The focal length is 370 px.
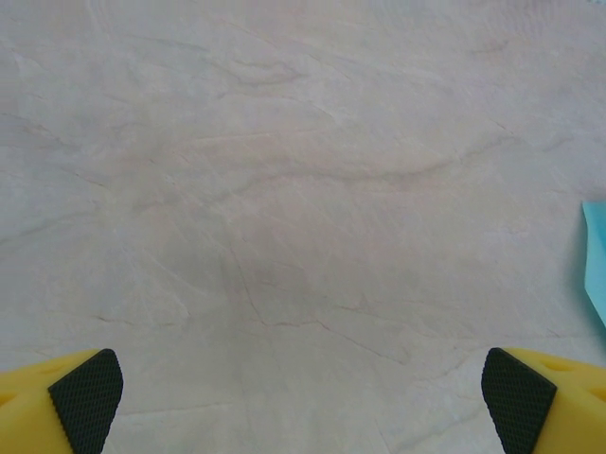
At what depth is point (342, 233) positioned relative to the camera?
0.274m

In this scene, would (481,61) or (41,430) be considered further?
(481,61)

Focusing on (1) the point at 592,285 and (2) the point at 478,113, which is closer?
(1) the point at 592,285

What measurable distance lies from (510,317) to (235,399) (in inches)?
7.58

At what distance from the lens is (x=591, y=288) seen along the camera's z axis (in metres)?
0.273

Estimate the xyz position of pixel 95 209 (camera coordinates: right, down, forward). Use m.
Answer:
(-0.144, -0.013, 0.263)

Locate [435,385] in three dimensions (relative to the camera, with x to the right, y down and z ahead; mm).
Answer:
(85, 98, 229)

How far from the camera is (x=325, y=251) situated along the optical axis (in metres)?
0.266

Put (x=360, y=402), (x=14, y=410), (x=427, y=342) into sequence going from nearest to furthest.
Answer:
(x=14, y=410) → (x=360, y=402) → (x=427, y=342)

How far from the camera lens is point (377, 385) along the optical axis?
22.6 centimetres

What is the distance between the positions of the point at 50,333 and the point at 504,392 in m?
0.241

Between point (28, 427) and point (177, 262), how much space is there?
7.50 inches

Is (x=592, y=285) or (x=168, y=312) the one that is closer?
(x=168, y=312)

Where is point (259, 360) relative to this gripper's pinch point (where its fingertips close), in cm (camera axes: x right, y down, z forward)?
(-2.4, 4.6, 13.3)

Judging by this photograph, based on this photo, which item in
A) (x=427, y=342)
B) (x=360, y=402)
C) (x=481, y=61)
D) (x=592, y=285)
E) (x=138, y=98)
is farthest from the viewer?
(x=481, y=61)

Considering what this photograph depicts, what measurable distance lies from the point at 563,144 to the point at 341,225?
0.237m

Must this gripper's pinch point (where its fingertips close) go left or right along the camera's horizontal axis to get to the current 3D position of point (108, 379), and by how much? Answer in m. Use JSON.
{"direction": "left", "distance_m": 0.046}

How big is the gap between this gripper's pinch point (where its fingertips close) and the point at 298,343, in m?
0.145

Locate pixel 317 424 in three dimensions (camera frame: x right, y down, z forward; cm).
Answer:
(1.2, 11.3, 21.3)

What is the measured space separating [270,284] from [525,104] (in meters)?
0.313

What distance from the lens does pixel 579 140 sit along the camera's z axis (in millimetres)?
346

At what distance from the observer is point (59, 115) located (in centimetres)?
30.0

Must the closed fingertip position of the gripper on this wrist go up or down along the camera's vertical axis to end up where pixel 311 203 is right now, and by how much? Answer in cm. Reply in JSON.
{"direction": "up", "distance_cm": 5.4}

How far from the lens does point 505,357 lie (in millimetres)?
84

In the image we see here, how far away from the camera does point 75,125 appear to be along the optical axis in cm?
29.7

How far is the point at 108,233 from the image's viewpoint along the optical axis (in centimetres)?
25.6

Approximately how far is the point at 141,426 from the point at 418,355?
0.555ft
